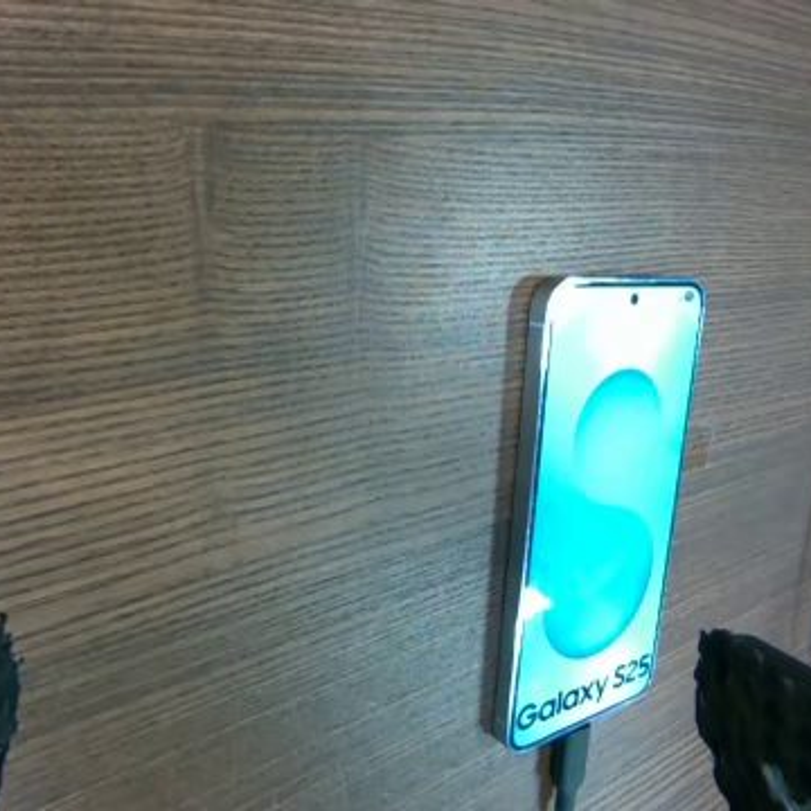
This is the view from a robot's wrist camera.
end effector lateral offset to the phone at [611, 352]	69mm right
forward TCP travel left to the phone at [611, 352]	122mm
